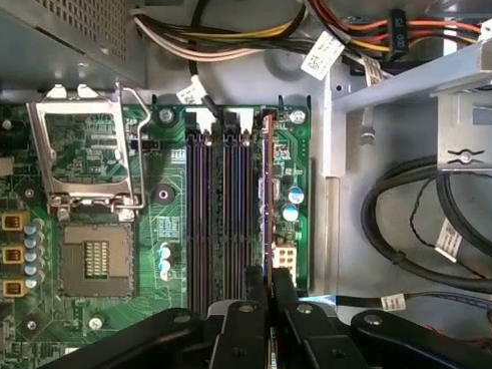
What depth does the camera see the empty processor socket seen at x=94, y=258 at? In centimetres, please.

22 centimetres

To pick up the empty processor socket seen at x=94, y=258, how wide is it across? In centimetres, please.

4 centimetres

